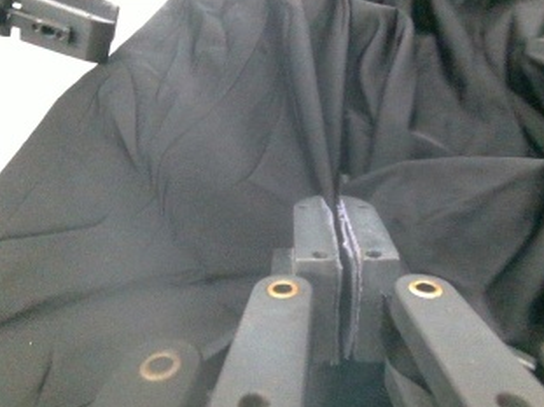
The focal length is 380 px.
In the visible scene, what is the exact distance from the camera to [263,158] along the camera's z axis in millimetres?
166

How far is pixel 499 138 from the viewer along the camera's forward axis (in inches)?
5.29

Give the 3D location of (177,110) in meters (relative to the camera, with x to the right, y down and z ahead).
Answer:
(-0.045, -0.045, 0.186)

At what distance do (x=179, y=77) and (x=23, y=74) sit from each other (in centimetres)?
13.5

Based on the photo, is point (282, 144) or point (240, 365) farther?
point (282, 144)

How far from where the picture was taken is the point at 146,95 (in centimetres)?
19.4

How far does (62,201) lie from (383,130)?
150 millimetres

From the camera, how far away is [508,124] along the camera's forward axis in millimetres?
136

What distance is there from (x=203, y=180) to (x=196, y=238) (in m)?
0.025

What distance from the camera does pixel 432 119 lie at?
14.7 centimetres

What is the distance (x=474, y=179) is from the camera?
0.118 m

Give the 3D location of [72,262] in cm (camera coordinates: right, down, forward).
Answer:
(-8.6, 2.6, 17.1)

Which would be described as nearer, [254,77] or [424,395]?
[424,395]

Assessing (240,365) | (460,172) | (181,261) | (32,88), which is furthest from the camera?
(32,88)

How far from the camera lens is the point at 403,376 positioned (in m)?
0.067

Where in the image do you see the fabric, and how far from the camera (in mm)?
[189, 170], 170 mm

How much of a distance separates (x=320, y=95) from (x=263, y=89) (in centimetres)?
3.2

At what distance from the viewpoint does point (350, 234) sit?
0.277 ft
